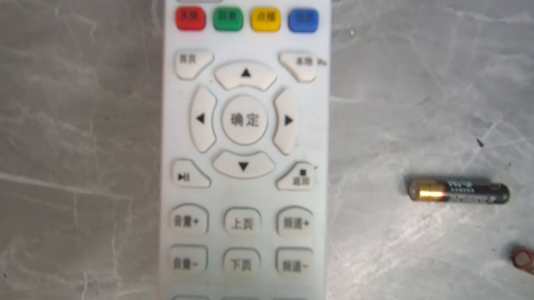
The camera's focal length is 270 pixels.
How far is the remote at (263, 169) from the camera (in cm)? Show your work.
Real span: about 4.6 cm
Endpoints: (161, 168), (327, 171)
Span in pixels = sqrt((327 - 161)^2 + (171 - 168)^2) = 166 px
Distance = focal length * real span / span in pixels = 270 * 4.6 / 166 = 7.5 cm
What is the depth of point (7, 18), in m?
0.143
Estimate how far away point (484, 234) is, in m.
0.143
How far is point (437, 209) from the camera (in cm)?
14.3
